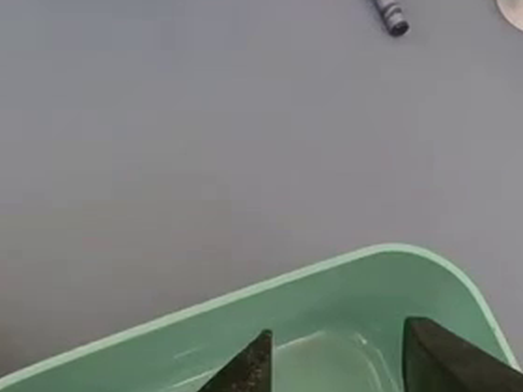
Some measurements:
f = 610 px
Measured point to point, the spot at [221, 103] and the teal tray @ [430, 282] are 12 centimeters apart.
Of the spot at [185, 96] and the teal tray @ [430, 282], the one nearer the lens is the teal tray @ [430, 282].
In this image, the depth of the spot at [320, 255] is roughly 24 centimeters.
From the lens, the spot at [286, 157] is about 25 centimeters away.
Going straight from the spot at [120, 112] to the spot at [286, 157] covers 7 centimeters.
